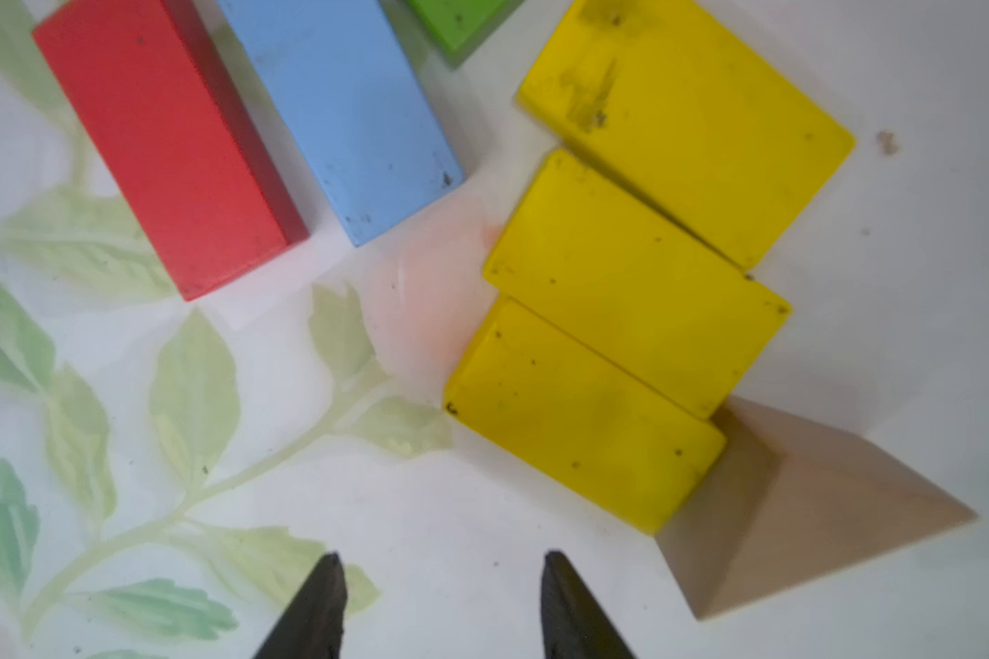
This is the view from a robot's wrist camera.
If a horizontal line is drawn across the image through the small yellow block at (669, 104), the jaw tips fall below it.
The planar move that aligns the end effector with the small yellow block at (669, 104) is 2 inches to the right and 3 inches up.
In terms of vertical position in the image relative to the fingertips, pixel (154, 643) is further down.
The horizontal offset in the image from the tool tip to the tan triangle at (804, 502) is 3 inches to the right.
